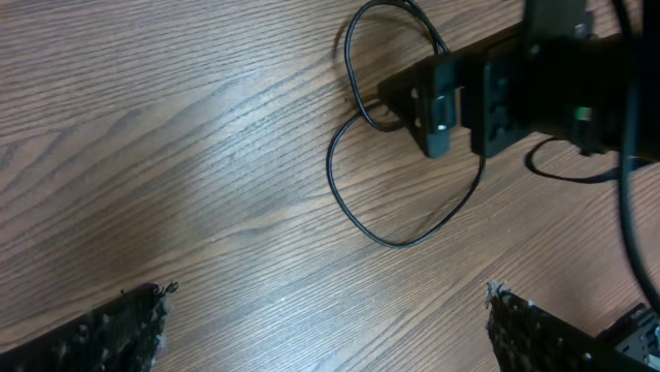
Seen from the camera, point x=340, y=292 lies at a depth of 13.4 in.
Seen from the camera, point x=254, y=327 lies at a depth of 12.3 in.
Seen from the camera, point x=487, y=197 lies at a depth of 15.5 in.
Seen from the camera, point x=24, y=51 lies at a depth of 9.4 in.
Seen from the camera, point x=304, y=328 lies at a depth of 13.0 in.
